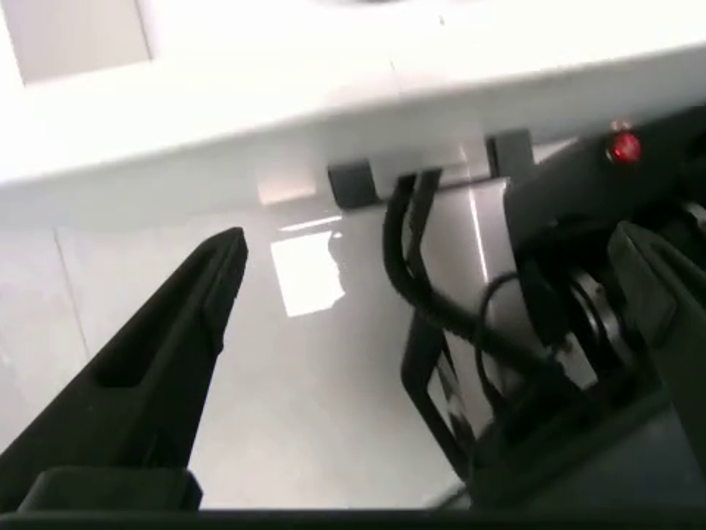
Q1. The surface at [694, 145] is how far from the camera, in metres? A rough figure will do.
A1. The surface at [694, 145] sits about 0.41 metres away.

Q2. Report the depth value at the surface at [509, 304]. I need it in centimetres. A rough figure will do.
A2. I'd say 42 centimetres.

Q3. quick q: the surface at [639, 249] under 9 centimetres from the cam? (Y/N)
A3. N.

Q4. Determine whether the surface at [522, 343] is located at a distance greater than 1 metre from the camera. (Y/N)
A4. N.

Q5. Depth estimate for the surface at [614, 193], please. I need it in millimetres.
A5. The depth is 414 millimetres.

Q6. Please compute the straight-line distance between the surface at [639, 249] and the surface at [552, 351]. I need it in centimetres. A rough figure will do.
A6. ~35 centimetres

